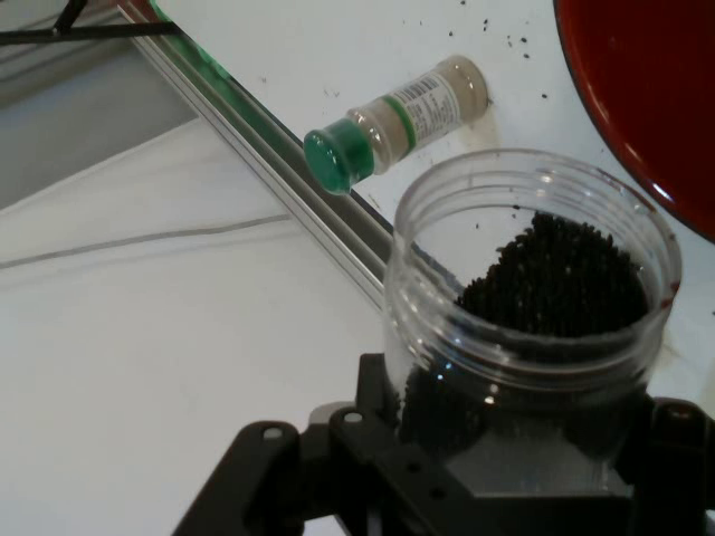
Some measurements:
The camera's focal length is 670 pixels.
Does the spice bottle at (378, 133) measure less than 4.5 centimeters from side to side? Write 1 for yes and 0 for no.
1

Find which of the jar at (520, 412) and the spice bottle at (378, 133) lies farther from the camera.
spice bottle

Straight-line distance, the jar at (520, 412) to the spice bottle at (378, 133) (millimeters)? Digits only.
242

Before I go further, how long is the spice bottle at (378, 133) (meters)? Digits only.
0.110

